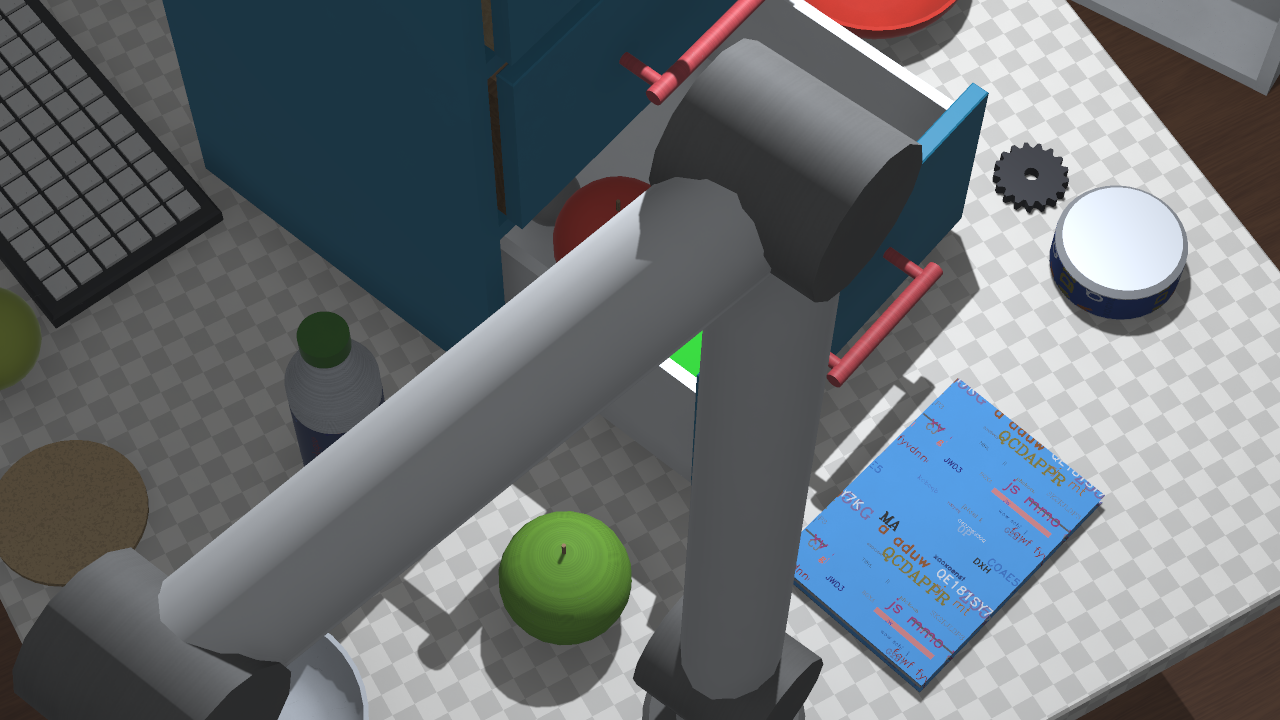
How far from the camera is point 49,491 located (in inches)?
63.77

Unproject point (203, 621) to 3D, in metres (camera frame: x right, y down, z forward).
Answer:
(-0.164, 0.099, 0.988)

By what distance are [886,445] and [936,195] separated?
160 millimetres

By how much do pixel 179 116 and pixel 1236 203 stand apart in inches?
54.14

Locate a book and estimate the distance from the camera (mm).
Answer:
(940, 533), 1602 mm

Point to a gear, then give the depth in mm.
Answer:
(1025,188), 1724 mm

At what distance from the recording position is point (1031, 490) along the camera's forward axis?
5.303 feet

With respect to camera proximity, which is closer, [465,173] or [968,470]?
[465,173]

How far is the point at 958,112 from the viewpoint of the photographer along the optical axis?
1569mm

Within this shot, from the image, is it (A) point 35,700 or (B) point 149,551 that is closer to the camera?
(A) point 35,700

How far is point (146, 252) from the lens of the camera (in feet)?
5.545

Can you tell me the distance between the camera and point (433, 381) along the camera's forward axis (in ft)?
3.274

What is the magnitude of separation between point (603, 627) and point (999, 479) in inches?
10.58

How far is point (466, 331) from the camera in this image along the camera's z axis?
1621 mm

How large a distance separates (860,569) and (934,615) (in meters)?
0.053

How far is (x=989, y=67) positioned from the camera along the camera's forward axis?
1.780 metres

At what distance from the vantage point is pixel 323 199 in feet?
5.340

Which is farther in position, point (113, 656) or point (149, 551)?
point (149, 551)

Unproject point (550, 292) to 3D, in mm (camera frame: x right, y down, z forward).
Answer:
(-34, -26, 996)
